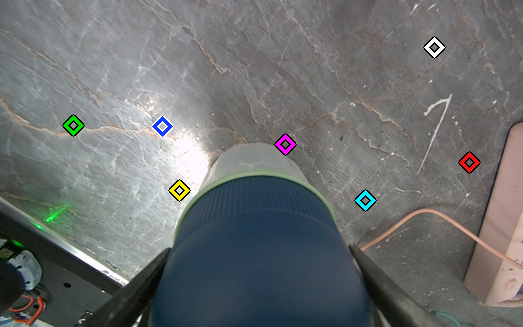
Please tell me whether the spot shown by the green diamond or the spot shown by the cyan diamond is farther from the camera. spot shown by the cyan diamond
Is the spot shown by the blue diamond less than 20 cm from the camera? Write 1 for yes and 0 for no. 1
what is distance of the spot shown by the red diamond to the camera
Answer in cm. 18.1
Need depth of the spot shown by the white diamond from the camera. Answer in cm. 13.8
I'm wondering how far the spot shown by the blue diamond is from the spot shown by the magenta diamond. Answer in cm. 9.4
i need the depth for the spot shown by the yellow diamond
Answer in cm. 15.5
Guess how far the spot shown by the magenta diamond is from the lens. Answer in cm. 15.1
